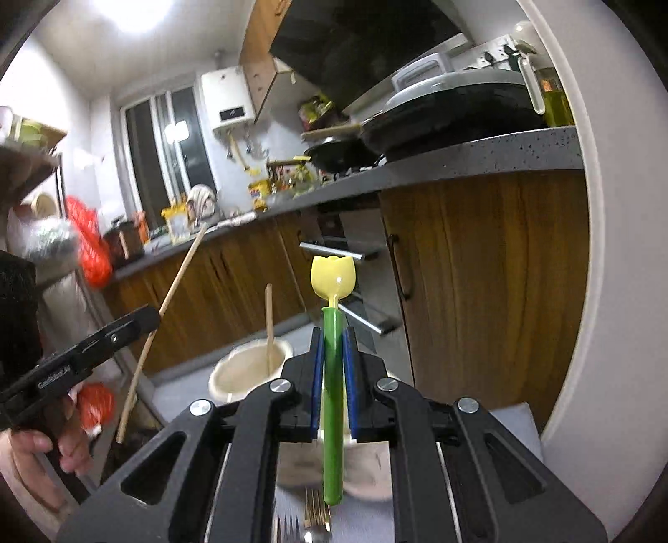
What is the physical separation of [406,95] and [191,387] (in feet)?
5.45

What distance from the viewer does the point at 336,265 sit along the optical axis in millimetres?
151

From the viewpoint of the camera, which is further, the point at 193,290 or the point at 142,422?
the point at 193,290

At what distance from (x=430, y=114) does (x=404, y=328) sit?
497 millimetres

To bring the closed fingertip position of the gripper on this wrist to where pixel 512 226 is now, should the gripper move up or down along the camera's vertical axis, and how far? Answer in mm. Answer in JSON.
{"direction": "up", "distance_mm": 98}

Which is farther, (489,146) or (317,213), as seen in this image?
(317,213)

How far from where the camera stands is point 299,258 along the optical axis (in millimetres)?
1510

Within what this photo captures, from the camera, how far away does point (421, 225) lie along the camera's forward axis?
0.44 meters

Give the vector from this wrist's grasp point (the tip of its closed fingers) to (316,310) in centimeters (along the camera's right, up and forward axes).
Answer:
(-8.6, -16.8, 130.7)

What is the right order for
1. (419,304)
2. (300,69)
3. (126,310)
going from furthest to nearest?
1. (126,310)
2. (300,69)
3. (419,304)

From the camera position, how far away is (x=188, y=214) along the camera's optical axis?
166.2cm

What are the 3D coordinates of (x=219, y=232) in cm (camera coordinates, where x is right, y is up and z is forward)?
(-63.4, 23.9, 134.3)

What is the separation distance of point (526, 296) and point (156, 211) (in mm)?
2268

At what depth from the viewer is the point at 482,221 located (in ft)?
1.02

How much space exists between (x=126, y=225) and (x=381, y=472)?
175.0cm

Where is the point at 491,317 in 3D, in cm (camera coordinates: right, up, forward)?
(25.9, -7.0, 35.2)

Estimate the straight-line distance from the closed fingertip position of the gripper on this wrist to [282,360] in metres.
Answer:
0.11

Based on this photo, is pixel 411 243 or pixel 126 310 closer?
pixel 411 243

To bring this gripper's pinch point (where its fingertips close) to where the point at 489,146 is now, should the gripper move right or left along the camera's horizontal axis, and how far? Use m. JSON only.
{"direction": "right", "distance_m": 0.181}

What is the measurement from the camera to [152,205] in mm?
1667

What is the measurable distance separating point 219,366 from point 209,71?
2.40 m

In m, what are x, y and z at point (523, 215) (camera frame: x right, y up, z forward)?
(0.238, 0.073, 0.245)

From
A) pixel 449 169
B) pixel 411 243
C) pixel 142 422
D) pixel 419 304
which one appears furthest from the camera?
pixel 142 422

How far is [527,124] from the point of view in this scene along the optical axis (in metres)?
0.25

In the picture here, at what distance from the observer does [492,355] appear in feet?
1.21

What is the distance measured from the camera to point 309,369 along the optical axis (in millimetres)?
89

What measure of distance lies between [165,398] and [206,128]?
202.7cm
